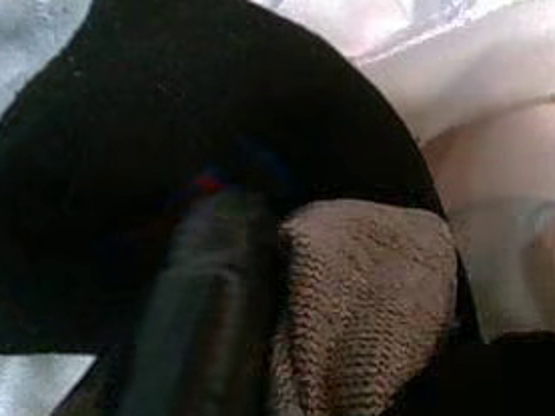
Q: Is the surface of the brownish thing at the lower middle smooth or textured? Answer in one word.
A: Textured
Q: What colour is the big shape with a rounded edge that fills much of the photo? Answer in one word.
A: Black
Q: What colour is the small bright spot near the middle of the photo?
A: Red
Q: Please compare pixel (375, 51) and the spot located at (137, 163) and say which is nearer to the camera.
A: spot located at (137, 163)
